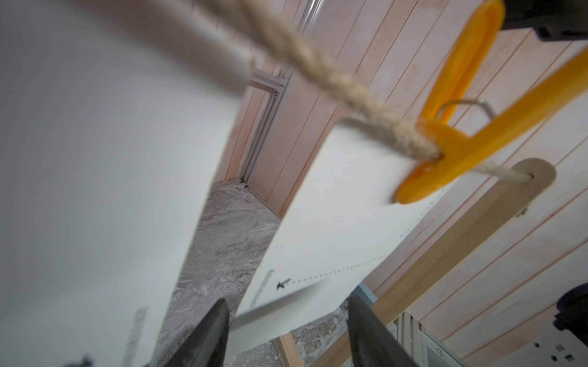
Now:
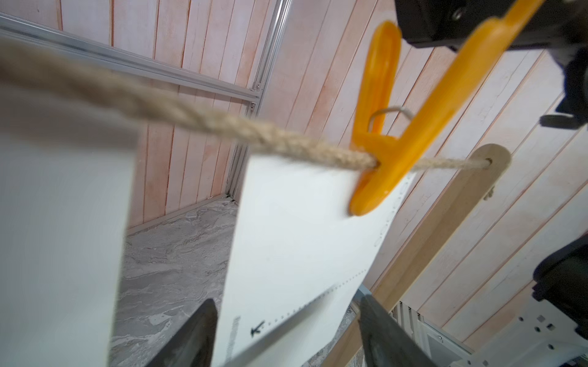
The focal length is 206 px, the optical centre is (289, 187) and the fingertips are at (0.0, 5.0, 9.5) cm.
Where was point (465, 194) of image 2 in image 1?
[498, 207]
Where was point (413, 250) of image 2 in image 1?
[433, 258]
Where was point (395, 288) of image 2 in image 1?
[408, 293]
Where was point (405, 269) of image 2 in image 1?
[421, 276]
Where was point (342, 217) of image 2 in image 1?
[385, 203]
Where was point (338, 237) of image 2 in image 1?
[375, 221]
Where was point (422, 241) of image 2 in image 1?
[443, 250]
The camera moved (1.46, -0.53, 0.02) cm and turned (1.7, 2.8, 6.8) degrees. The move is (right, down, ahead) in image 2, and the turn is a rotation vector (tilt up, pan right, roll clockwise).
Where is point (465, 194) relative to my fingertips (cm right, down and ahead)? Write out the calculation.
Same point in image 1: (498, 207)
Lens distortion: small
Corrected for the turn = (498, 207) rotated by (-1.7, -2.8, -6.8) degrees = (480, 189)
Disparity in x = 480 − 465 = 15 px
Pixels from centre = 480 − 289 = 191 px
Depth = (focal length × move right − pixels from centre × move ahead) / disparity = (206 × 1.46 − 191 × 0.02) / 15 = (300.76 − 3.82) / 15 = 296.94 / 15 = 19.8 cm
Right of the camera = (x − centre x) × depth / focal length = (465 − 289) × 19.8 / 206 = 16.9 cm
Down from the camera = (y − centre y) × depth / focal length = (194 − 187) × 19.8 / 206 = 0.7 cm
From the fingertips = (right, down, depth) − fingertips = (16.9, 0.7, 19.8) − (0.0, 5.0, 9.5) = (16.9, -4.3, 10.3) cm
Between the fingers? no
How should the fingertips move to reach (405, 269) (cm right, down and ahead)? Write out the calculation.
Same point in image 1: (421, 276)
Lens distortion: small
Corrected for the turn = (421, 276) rotated by (-1.7, -2.8, -6.8) degrees = (418, 265)
Disparity in x = 418 − 405 = 13 px
Pixels from centre = 418 − 289 = 129 px
Depth = (focal length × move right − pixels from centre × move ahead) / disparity = (206 × 1.46 − 129 × 0.02) / 13 = (300.76 − 2.58) / 13 = 298.18 / 13 = 22.9 cm
Right of the camera ≈ 13.0 cm
Down from the camera ≈ 8.6 cm
From the fingertips = (right, down, depth) − fingertips = (13.0, 8.6, 22.9) − (0.0, 5.0, 9.5) = (13.0, 3.6, 13.4) cm
Between the fingers? no
